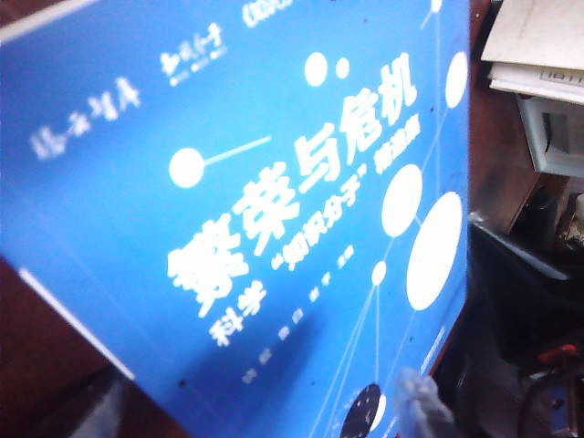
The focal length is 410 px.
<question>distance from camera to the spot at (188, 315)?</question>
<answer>10.0 centimeters</answer>
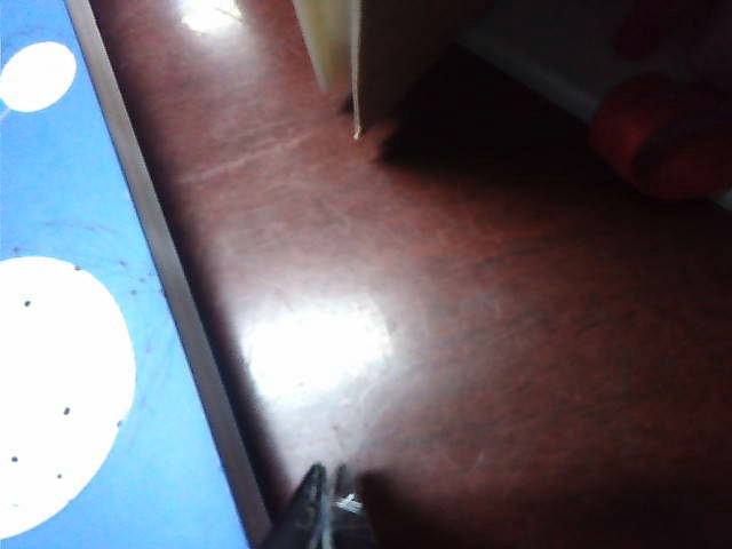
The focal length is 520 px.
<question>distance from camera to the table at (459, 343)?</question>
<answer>12.0 centimeters</answer>
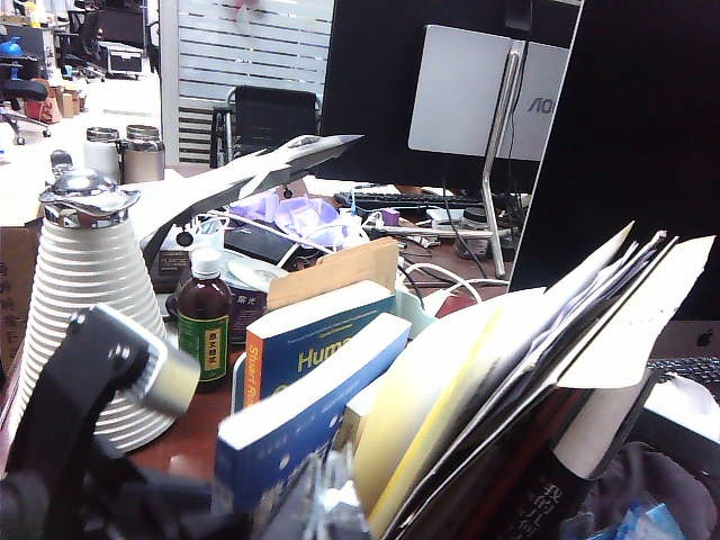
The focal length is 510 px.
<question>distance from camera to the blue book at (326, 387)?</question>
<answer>29.3 centimeters</answer>
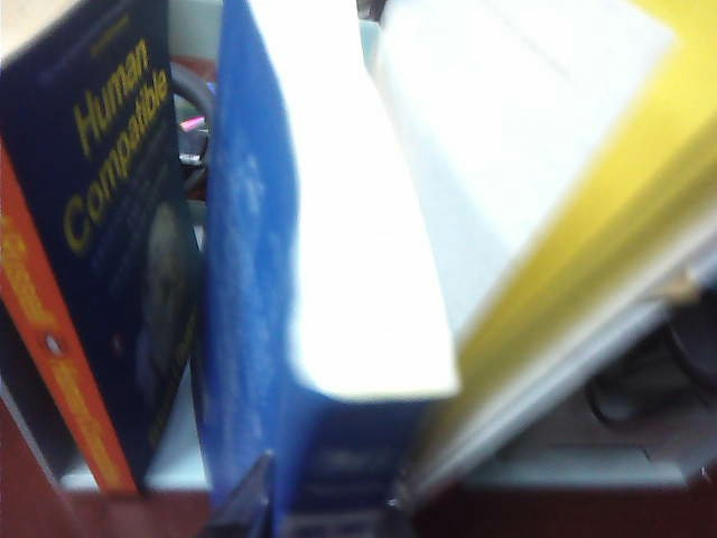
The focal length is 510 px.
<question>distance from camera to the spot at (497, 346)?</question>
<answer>13.9 centimeters</answer>
